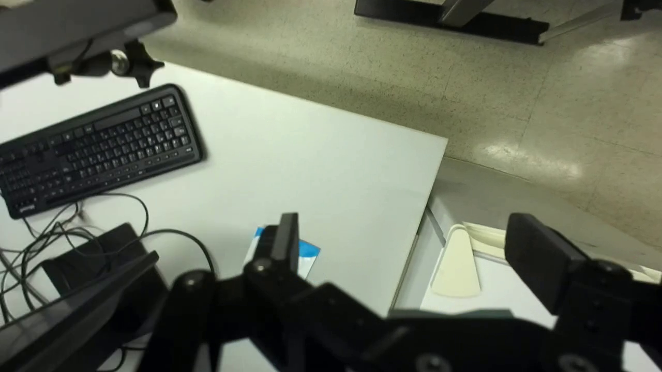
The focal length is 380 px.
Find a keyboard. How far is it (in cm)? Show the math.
Position in the image: (103, 144)
Endpoints: (82, 114), (109, 189)
Span in the image = sqrt((109 - 82)^2 + (189 - 114)^2) = 80 px
Physical span ≈ 15.7 cm
Distance = focal length * physical span / span in the image = 380 * 15.7 / 80 = 74.6 cm
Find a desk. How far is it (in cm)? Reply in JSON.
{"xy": [320, 155], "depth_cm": 76.3}
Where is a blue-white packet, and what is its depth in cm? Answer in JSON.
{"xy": [309, 251], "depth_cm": 81.2}
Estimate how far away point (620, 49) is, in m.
1.36
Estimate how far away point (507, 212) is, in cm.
80.3
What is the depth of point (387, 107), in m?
1.52
